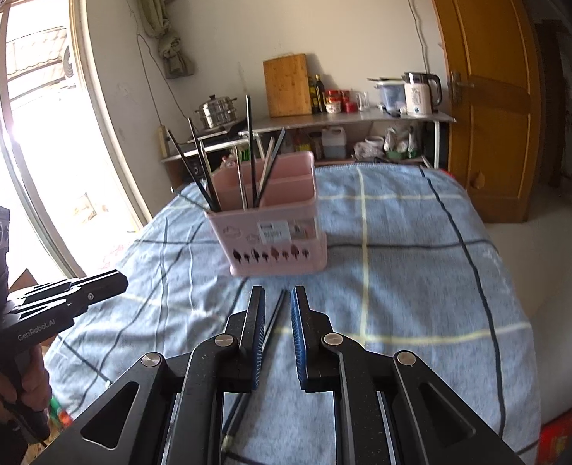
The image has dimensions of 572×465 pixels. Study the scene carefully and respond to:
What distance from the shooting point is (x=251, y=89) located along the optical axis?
1503mm

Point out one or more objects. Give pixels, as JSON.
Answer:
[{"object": "window", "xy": [38, 129]}]

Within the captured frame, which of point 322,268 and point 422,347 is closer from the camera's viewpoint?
point 422,347

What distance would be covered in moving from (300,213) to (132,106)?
61.19 inches

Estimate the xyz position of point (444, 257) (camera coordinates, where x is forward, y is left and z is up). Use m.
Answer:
(0.285, -0.227, -0.035)

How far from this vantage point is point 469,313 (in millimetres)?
206

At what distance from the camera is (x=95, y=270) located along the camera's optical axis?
1.745m

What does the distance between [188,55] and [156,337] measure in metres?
1.999

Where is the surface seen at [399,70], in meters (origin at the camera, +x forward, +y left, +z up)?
(1.164, -0.758, 1.061)

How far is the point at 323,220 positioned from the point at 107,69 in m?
1.605

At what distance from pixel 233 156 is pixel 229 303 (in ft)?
4.223

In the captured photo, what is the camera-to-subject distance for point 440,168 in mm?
1147

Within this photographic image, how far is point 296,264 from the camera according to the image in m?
0.330

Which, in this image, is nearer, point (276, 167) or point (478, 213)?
point (276, 167)

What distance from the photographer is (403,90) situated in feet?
3.483

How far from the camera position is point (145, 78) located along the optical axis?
1.178 meters

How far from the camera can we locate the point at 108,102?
0.984m

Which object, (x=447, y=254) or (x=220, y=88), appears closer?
(x=447, y=254)
